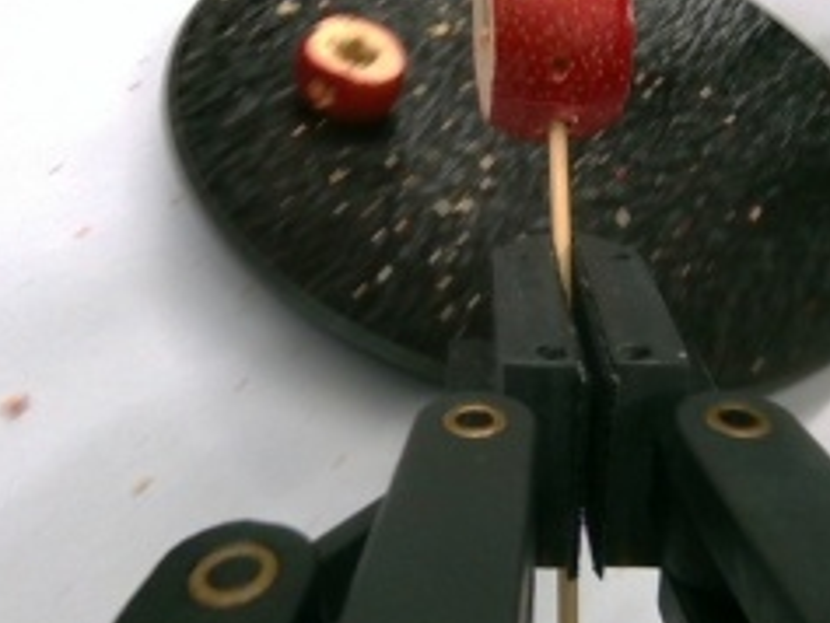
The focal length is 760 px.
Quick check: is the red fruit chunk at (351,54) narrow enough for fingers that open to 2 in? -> Yes
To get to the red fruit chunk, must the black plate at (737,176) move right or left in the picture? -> Left
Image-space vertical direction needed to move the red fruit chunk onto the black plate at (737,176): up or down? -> Down
